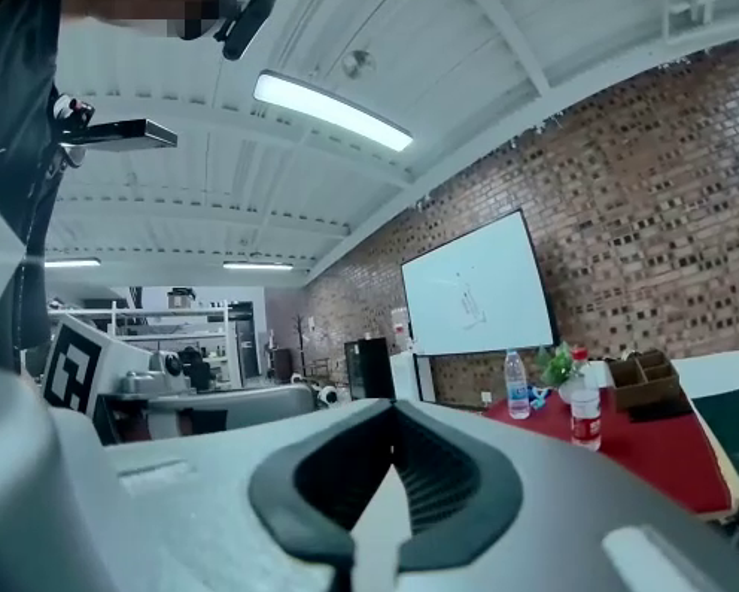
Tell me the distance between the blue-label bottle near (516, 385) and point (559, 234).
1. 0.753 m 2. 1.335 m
2
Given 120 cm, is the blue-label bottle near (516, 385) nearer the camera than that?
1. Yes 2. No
1
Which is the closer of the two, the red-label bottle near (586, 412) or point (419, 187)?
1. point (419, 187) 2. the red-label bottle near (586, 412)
2
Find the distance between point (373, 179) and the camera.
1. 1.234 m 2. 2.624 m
2
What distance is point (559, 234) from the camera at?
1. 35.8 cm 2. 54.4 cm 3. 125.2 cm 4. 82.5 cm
3
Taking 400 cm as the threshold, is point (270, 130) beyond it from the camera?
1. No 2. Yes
1
